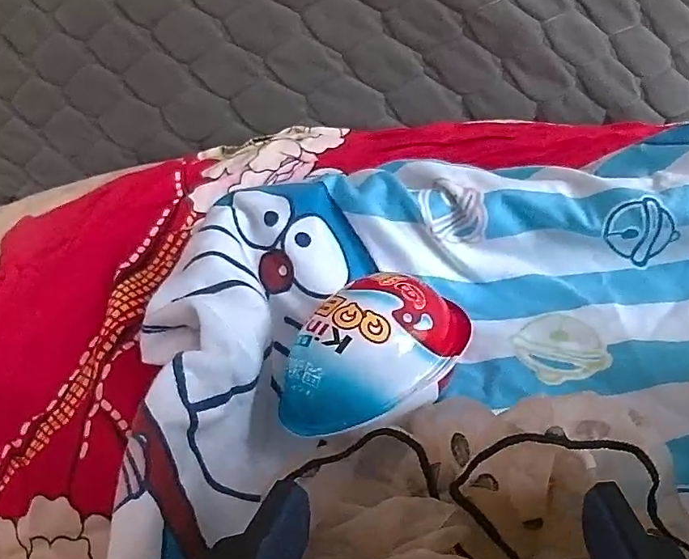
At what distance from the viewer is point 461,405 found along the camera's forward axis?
133mm

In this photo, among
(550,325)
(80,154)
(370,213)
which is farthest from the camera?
(80,154)

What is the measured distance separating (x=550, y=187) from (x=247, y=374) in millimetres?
146

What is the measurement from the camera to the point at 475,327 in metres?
0.20

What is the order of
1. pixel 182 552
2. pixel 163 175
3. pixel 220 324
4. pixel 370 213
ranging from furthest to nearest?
1. pixel 163 175
2. pixel 370 213
3. pixel 220 324
4. pixel 182 552

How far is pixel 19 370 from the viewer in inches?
8.55

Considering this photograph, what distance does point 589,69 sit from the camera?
379 mm

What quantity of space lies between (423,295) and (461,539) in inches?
2.97

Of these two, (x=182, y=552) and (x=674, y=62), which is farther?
(x=674, y=62)

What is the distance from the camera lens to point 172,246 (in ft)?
0.87

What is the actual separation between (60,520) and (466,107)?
1.347 feet

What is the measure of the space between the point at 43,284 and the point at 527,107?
0.40 m

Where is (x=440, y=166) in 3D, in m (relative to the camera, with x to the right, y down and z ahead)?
(0.041, -0.051, 0.217)

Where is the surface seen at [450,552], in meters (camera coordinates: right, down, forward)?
(0.023, 0.064, 0.104)

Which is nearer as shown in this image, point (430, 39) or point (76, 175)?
point (430, 39)

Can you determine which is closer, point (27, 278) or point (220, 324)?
point (220, 324)

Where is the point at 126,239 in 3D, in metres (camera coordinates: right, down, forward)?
(-0.131, -0.027, 0.280)

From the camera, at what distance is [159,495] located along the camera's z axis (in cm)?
11.5

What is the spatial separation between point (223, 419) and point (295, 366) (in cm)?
2.7

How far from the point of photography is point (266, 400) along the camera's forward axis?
15.5 cm

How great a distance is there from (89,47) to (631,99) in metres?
0.50

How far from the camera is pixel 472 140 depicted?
321mm

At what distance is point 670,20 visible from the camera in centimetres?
34.8
